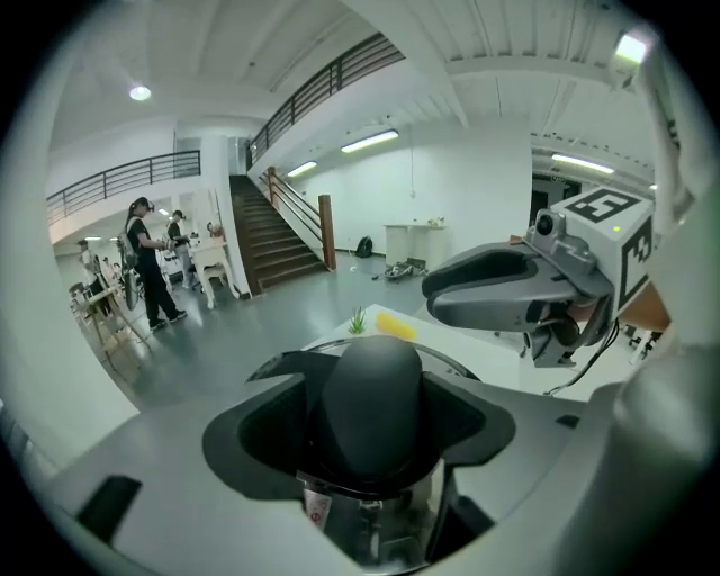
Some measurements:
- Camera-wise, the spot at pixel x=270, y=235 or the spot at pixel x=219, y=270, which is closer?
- The nearer one is the spot at pixel x=219, y=270.
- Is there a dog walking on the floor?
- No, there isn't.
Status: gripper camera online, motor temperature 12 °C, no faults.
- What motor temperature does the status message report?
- The reported motor temperature is 12 °C.
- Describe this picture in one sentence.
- A fisheye view past dark gripper parts shows a large white-walled room with a staircase, a railed upper level, a few people on the left and another gripper-like device with black-and-white markers on the right.
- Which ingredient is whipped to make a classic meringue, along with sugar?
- Egg whites.
